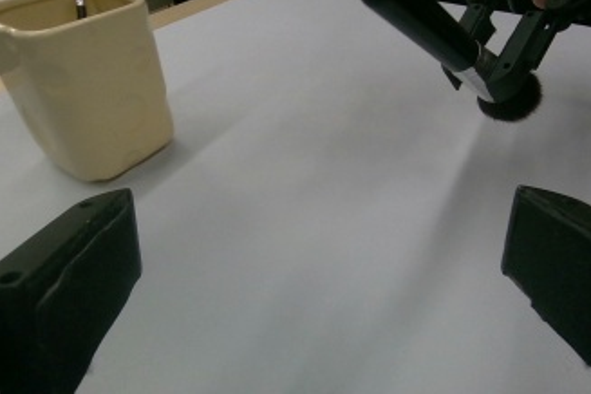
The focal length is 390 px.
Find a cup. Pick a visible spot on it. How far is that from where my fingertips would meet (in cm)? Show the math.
Where the fingertips would meet: pixel (316, 203), depth ≈ 11.4 cm
Cup: pixel (78, 67), depth ≈ 21.8 cm
Forward = object depth - fingertip depth = 21.8 - 11.4 = 10.4 cm
Right of the fingertips ≈ -12.4 cm
Down from the fingertips ≈ -6.9 cm
Distance = √(forward² + right² + down²) = √(10.4² + (-12.4)² + (-6.9)²) = 17.6 cm
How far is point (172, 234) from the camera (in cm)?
24.1
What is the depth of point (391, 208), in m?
0.255
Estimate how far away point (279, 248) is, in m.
0.232
